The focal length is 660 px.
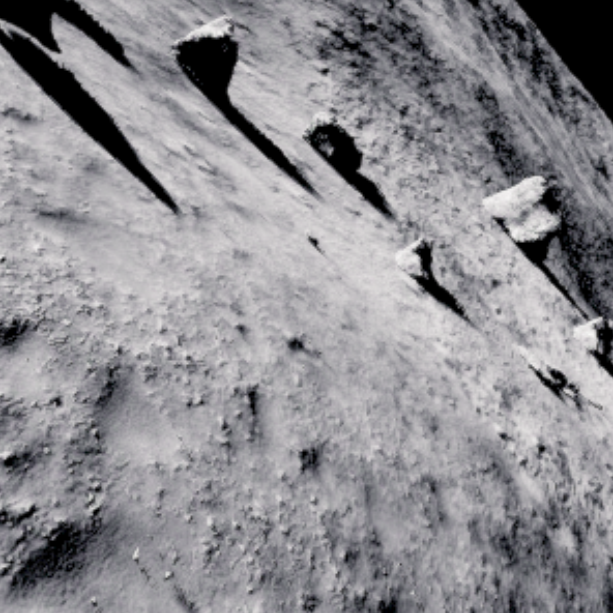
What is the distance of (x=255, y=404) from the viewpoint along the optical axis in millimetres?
8029

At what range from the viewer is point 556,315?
1683 inches

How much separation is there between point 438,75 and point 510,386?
58791mm

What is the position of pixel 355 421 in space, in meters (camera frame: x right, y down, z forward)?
(0.71, 1.71, 10.07)

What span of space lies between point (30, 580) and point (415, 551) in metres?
5.75

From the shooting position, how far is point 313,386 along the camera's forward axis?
9758 millimetres

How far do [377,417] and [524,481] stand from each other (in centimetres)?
617

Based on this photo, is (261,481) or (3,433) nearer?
(3,433)

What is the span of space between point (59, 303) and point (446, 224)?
3473 cm

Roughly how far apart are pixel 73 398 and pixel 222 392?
215 cm

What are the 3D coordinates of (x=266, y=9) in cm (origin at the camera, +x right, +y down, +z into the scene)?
(-269, -1941, 4242)

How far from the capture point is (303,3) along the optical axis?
49417mm

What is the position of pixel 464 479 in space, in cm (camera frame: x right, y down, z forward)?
(282, 308, 1219)

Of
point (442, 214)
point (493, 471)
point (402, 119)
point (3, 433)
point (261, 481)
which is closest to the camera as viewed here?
point (3, 433)

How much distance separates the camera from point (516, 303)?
3637cm

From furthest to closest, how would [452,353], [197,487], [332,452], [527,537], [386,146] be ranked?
[386,146]
[452,353]
[527,537]
[332,452]
[197,487]

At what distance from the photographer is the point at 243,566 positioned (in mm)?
6176

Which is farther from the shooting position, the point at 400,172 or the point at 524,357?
the point at 400,172

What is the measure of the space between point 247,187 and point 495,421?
8.52m

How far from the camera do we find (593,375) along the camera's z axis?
123ft

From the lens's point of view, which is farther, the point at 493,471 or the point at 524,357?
the point at 524,357

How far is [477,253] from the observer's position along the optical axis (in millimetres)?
38858

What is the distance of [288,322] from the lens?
1076 cm
